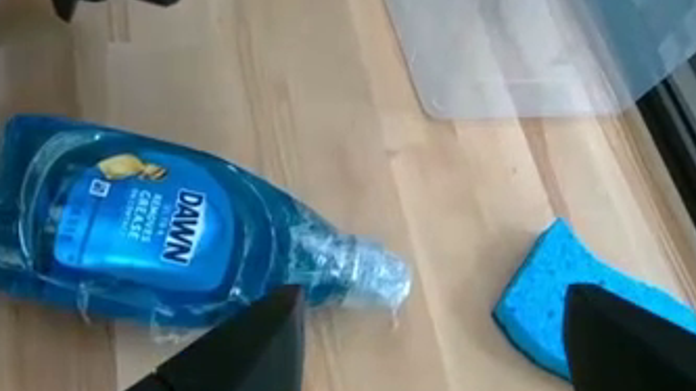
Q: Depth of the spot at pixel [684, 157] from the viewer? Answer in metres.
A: That's 0.400 metres.
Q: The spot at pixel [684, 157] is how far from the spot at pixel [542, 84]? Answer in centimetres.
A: Around 10.6 centimetres, point to point.
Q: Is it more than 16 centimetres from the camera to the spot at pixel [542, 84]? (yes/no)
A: yes
